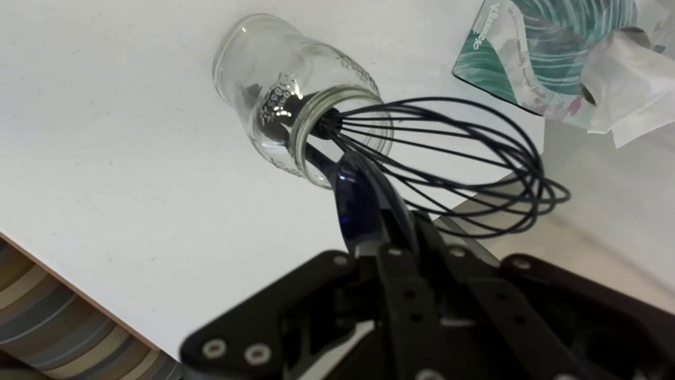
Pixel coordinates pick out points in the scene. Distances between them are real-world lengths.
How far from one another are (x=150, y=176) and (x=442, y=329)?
0.35 m

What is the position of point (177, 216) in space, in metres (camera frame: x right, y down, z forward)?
(-0.164, 0.025, 0.398)

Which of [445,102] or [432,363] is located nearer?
[432,363]

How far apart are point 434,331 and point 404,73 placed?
0.38 metres

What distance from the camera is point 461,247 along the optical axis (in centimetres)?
13.1

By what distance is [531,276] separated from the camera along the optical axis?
0.11 meters

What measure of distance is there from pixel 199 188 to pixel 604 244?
0.90m

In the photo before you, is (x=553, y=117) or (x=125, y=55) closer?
(x=125, y=55)

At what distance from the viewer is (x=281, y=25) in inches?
13.05

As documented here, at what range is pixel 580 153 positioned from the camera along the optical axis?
860 millimetres

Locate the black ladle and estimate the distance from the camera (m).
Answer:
[356, 195], 0.171 m

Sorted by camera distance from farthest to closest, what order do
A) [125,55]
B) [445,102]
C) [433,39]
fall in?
[445,102]
[433,39]
[125,55]

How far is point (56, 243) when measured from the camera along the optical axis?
1.180 ft

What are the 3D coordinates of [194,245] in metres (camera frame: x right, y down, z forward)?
(-0.157, 0.059, 0.427)

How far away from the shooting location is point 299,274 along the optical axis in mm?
112

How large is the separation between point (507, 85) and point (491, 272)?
12.43 inches

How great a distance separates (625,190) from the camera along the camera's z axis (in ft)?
2.61

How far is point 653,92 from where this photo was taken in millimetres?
310
